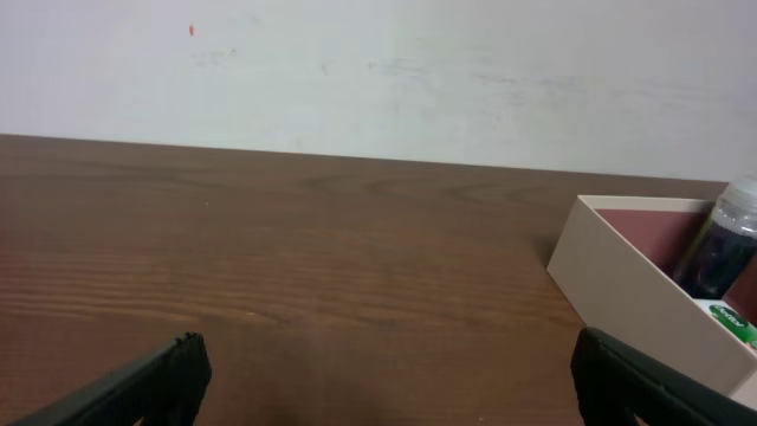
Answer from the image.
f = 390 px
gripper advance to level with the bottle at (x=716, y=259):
0.229 m
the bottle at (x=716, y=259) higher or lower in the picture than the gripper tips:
higher
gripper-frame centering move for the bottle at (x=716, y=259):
right 0.312 m, down 0.122 m
